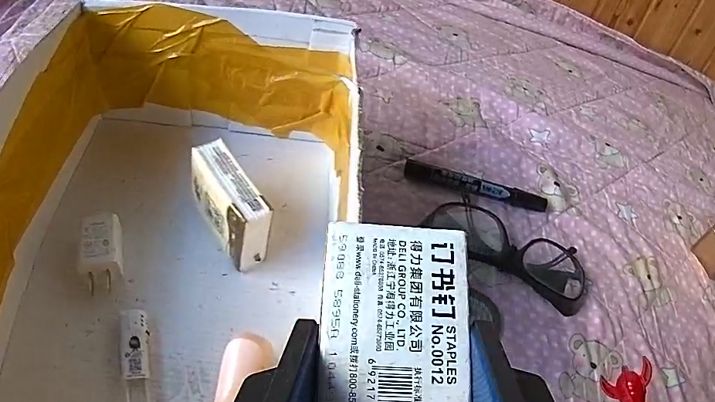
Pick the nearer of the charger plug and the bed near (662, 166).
The charger plug

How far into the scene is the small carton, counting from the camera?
28.0 centimeters

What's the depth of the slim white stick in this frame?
23.6 centimeters

